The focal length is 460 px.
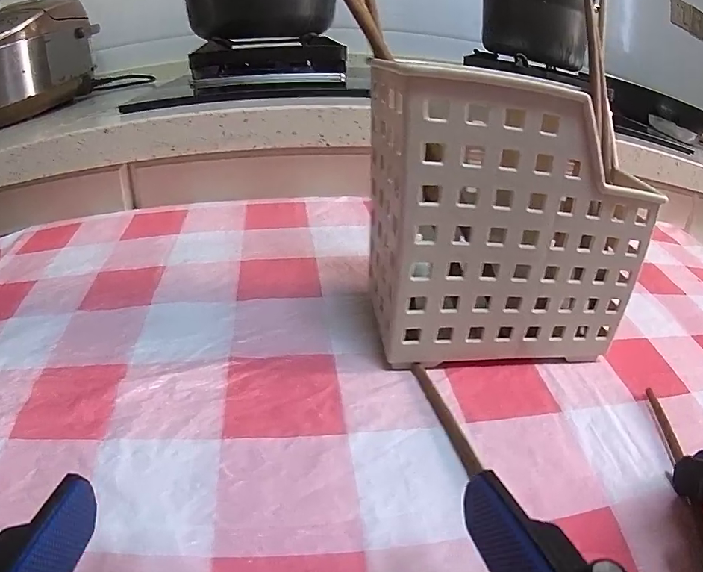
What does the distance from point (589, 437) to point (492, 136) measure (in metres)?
0.15

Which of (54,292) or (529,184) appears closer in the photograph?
(529,184)

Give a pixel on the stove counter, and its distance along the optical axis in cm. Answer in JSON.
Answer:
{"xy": [208, 122], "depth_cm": 38.6}

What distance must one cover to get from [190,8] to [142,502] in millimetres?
650

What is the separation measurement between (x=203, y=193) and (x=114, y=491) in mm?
335

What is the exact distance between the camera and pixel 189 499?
160 mm

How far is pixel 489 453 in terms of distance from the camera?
19.1 centimetres

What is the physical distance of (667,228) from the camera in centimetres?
51.0

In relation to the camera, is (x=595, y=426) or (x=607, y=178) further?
(x=607, y=178)

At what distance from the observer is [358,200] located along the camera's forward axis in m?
0.46

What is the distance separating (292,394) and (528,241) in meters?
0.14

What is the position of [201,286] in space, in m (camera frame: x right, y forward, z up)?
(-0.102, 0.303, 0.001)

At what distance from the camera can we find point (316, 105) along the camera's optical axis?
408mm

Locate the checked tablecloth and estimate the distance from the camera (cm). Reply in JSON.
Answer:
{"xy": [283, 442], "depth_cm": 19.1}

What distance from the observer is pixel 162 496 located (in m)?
0.16

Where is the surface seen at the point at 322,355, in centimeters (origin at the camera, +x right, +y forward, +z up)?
(-1.6, 24.4, -3.7)

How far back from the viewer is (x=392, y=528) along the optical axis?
6.18 inches

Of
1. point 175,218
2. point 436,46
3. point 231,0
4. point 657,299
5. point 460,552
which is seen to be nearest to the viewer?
point 460,552

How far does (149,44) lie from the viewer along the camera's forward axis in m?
0.83

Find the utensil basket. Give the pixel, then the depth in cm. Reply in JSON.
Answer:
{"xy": [498, 234], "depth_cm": 20.3}
